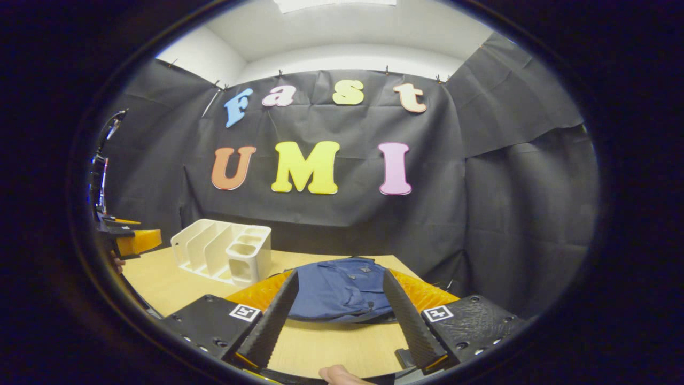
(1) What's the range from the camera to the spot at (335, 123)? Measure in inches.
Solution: 35.5 in
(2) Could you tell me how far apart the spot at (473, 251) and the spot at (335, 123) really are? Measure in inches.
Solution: 42.5 in
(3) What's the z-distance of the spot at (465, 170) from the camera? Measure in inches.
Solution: 29.5 in
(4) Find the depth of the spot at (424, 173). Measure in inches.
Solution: 32.8 in
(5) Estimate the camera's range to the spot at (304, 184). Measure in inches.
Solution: 34.8 in
